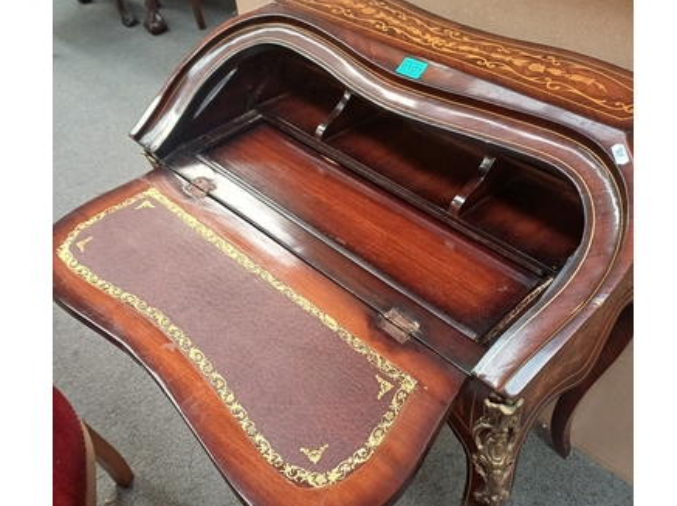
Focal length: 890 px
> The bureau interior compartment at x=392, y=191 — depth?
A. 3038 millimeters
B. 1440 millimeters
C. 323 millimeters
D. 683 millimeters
B.
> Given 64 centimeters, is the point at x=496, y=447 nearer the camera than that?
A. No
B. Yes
A.
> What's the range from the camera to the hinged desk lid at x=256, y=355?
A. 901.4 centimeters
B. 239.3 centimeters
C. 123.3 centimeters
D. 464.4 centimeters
C.
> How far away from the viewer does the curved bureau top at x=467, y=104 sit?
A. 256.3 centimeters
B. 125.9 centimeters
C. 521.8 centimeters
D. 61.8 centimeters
B.
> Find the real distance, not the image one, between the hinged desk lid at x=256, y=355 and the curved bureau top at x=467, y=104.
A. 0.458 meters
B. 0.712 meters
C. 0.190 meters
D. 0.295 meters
A.
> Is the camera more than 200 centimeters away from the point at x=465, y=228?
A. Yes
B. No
B.
